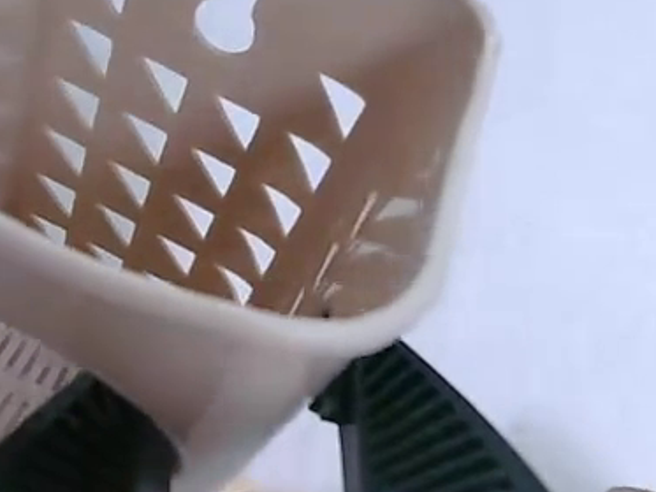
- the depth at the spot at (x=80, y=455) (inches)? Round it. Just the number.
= 4
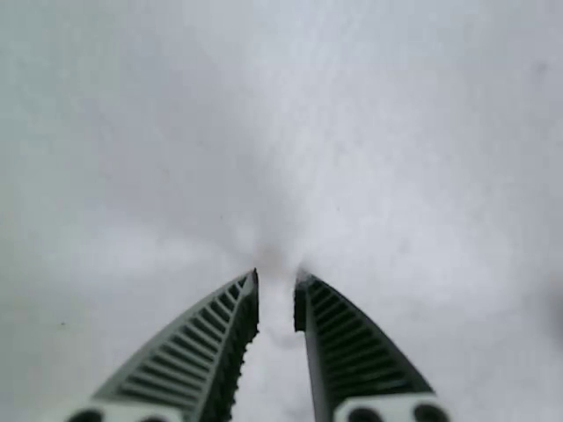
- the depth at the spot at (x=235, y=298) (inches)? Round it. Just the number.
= 5
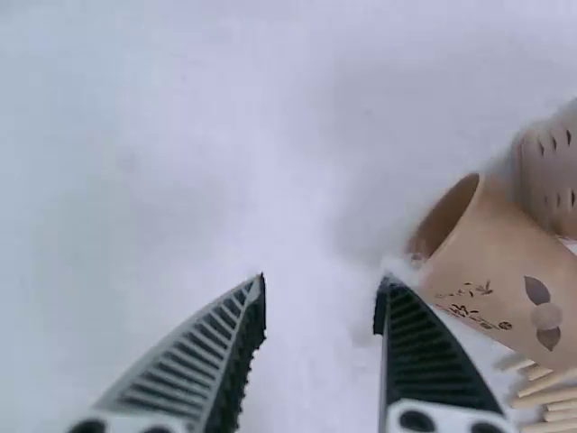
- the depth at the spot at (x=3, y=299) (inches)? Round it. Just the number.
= 13
